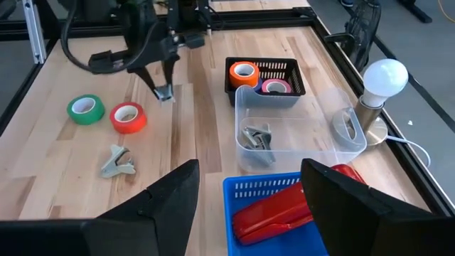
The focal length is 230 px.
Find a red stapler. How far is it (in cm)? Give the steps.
Pixel: (279, 213)
Edge pixels: (263, 199), (279, 234)
Apparent span = √((279 - 263)² + (234 - 199)²) = 38 px
True span ≈ 4.8 cm
Depth = focal length · true span / apparent span = 230 · 4.8 / 38 = 29.1 cm
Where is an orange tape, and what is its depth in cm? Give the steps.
Pixel: (244, 70)
Edge pixels: (229, 75), (258, 75)
Apparent span = 258 - 229 = 29 px
True span ≈ 5.9 cm
Depth = focal length · true span / apparent span = 230 · 5.9 / 29 = 46.8 cm
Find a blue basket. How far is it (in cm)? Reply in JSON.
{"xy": [245, 189], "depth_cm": 34.2}
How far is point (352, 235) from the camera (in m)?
0.070
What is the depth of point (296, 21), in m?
0.684
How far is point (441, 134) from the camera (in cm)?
151.2
